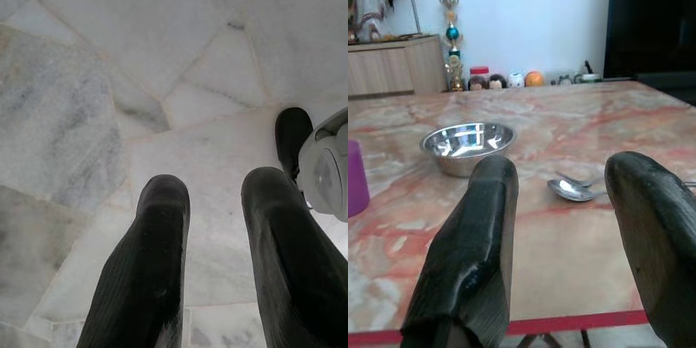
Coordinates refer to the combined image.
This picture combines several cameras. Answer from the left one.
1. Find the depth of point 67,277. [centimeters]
approximately 73.7 centimeters
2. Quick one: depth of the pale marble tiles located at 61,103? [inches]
approximately 26.3 inches
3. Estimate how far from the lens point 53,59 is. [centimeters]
approximately 65.6 centimeters
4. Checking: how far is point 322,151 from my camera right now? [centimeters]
approximately 27.4 centimeters
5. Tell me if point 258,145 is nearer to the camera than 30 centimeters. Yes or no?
no
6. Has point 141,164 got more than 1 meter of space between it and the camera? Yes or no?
no
